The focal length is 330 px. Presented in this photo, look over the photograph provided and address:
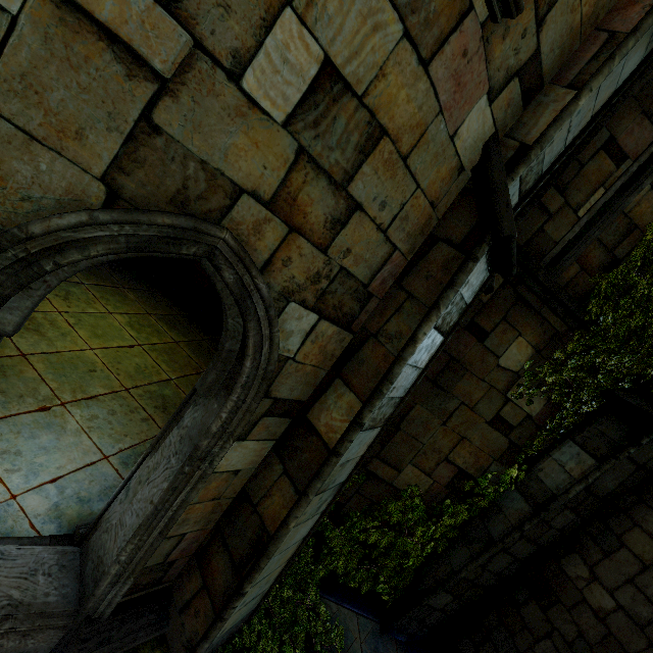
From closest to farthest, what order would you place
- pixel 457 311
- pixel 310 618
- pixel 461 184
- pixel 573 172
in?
pixel 461 184, pixel 457 311, pixel 573 172, pixel 310 618

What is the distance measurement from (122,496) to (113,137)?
3280mm

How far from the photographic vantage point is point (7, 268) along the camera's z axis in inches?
65.9

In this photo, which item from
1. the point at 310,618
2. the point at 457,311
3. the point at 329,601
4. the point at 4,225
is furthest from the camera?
the point at 329,601

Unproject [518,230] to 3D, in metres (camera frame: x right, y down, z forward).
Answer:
(2.66, -1.33, 4.52)

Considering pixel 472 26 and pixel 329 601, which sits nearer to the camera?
pixel 472 26

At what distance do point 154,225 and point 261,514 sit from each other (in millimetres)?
2884

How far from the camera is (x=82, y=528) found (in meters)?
3.76

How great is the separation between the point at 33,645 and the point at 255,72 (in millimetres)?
4984

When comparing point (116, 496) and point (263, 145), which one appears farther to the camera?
point (116, 496)

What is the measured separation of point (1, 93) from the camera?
57.9 inches

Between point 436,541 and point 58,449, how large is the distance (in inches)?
229

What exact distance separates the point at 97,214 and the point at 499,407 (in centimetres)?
556

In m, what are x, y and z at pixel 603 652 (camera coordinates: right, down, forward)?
(3.37, 3.96, 3.97)

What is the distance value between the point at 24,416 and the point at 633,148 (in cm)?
893

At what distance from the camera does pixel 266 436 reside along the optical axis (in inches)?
128

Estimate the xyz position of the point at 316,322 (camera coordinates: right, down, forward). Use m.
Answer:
(-0.08, -0.03, 2.78)

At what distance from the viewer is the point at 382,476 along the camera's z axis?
5.18 meters

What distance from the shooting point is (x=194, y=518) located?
330 centimetres

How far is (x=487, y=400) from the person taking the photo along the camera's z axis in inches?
201

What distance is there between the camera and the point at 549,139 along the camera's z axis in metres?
2.68

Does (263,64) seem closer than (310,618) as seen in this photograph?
Yes

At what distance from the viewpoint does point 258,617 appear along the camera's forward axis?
4129mm
